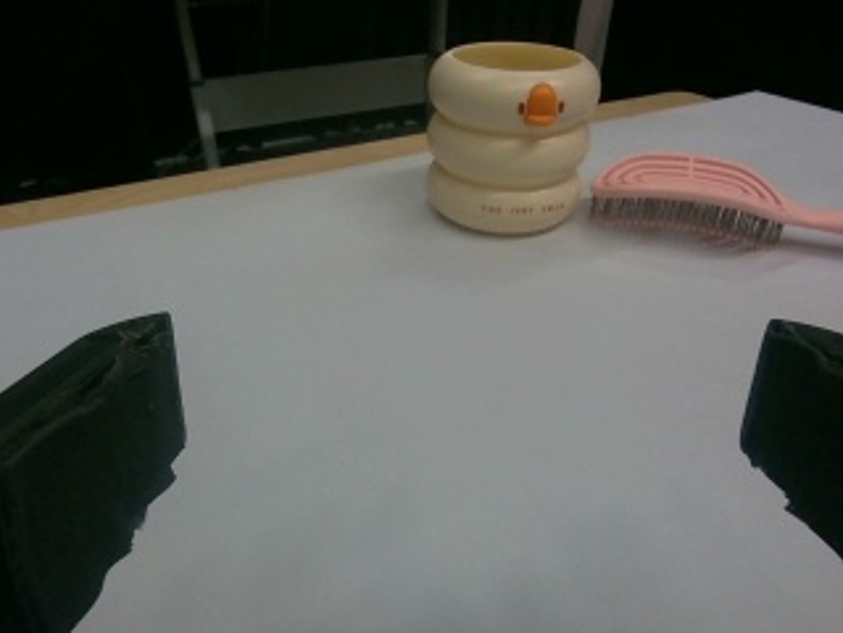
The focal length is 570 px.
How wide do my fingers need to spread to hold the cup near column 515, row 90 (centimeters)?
That'd be about 9.8 centimeters.
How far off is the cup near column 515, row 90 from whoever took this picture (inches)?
Its depth is about 12.2 inches.
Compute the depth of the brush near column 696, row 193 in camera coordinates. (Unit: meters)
I'd estimate 0.346 meters.
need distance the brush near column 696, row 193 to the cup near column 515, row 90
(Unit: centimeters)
Straight line: 13.2 centimeters.
